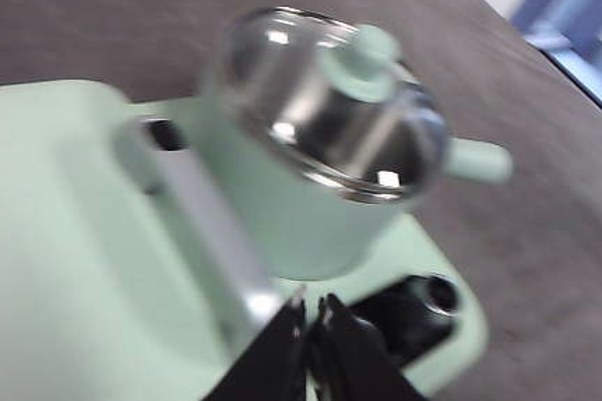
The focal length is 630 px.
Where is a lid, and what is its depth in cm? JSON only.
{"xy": [319, 87], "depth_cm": 36.3}
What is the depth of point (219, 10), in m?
0.665
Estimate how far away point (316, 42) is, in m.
0.395
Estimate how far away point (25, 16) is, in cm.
52.8
